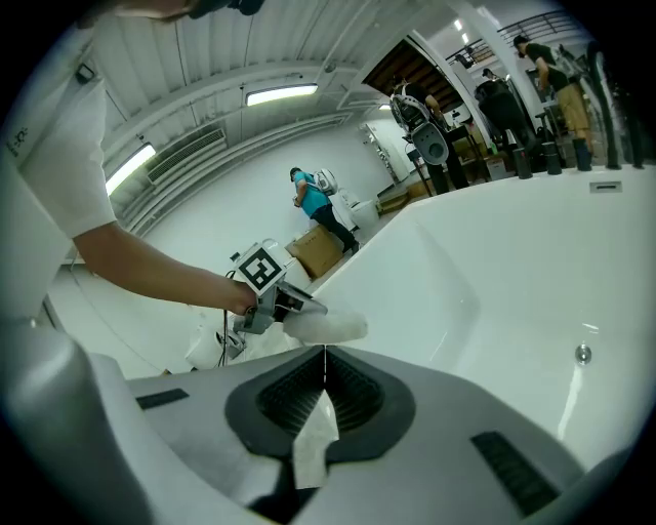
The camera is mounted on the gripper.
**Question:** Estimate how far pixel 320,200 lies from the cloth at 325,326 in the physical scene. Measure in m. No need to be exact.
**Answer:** 2.0m

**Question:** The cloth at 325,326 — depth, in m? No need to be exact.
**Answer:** 0.3m

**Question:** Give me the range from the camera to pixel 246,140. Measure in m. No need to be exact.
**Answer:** 1.9m

